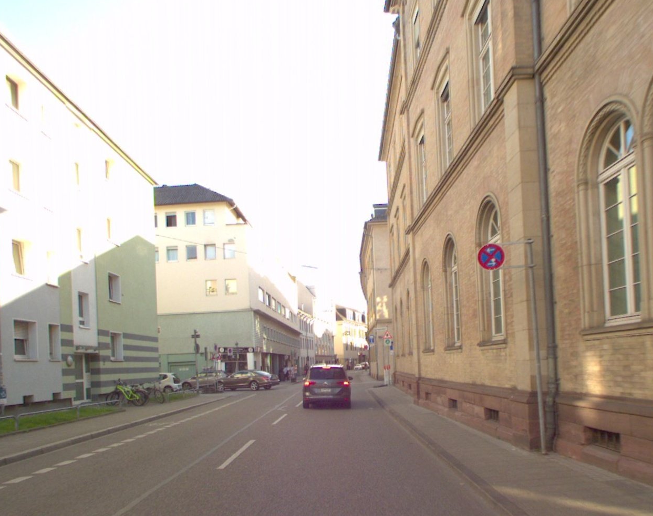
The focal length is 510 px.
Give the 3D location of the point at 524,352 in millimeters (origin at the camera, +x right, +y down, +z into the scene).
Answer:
(3176, 1519, 8133)

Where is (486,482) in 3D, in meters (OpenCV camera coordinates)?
(1.93, 2.66, 5.80)

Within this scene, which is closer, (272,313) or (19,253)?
(19,253)

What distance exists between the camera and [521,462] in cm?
681

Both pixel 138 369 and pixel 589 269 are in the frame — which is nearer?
pixel 589 269

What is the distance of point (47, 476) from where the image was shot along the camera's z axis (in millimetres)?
7262

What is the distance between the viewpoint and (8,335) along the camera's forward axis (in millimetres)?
15822

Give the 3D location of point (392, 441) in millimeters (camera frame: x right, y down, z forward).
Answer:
(1311, 3620, 9773)

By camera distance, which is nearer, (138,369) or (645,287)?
(645,287)

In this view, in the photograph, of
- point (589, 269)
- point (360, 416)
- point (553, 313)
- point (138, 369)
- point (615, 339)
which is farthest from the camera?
point (138, 369)

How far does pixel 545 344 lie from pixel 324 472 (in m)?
4.03

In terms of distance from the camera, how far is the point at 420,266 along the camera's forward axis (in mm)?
16848

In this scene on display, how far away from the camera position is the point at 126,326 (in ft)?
80.8

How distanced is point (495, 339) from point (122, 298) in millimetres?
19504

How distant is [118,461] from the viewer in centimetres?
809

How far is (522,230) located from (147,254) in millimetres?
23879

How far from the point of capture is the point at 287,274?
6825cm

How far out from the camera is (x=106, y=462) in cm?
811

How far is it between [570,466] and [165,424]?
1162cm

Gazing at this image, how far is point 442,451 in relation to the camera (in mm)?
8089

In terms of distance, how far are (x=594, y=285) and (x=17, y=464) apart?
9.93 meters

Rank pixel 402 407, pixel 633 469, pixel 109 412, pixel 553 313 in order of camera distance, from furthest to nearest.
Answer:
pixel 109 412
pixel 402 407
pixel 553 313
pixel 633 469

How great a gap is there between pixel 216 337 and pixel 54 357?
23.9 m
